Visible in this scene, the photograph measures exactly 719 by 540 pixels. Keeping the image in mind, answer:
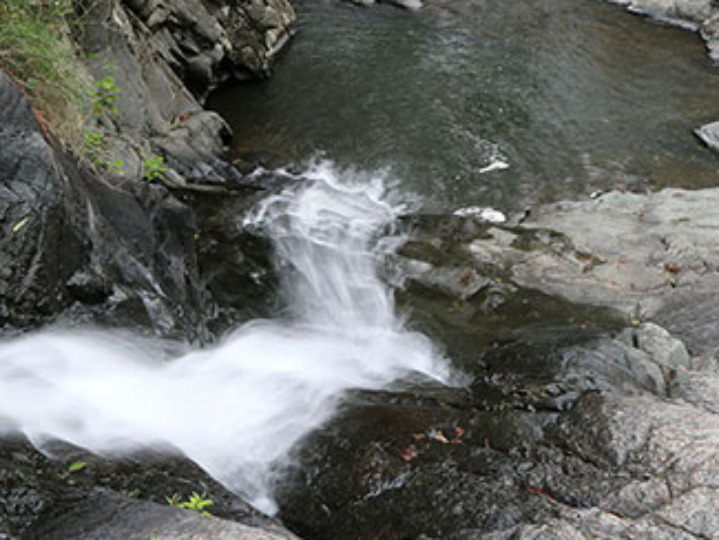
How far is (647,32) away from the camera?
19069mm

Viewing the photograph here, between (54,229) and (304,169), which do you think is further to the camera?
(304,169)

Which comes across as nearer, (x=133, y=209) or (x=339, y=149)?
(x=133, y=209)

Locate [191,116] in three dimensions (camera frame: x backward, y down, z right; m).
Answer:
(-12.32, -2.30, -2.52)

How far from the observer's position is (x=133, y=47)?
1121 centimetres

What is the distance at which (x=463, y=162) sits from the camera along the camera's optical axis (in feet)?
41.7

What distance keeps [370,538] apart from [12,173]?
12.5 ft

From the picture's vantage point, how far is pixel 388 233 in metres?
10.8

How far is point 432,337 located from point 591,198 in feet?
14.6

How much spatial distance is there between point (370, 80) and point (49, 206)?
33.3ft

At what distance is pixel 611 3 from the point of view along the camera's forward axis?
20999 mm

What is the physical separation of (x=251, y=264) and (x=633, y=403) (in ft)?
16.4

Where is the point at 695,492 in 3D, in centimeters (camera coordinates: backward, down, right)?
(-519, 138, 208)

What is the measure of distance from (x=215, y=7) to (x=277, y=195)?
4.97 metres

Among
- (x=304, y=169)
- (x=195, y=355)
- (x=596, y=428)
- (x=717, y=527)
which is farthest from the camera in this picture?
(x=304, y=169)

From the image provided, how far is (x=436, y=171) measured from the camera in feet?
40.8

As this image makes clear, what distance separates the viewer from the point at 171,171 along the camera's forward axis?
1087cm

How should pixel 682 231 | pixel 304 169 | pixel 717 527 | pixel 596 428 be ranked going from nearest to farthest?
pixel 717 527
pixel 596 428
pixel 682 231
pixel 304 169

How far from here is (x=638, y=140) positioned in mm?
13664

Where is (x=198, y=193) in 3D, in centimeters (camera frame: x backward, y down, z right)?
(-1088, -101, -214)

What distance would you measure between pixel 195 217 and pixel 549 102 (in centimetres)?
781

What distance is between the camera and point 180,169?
36.8 feet

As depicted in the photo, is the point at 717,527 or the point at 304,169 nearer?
the point at 717,527
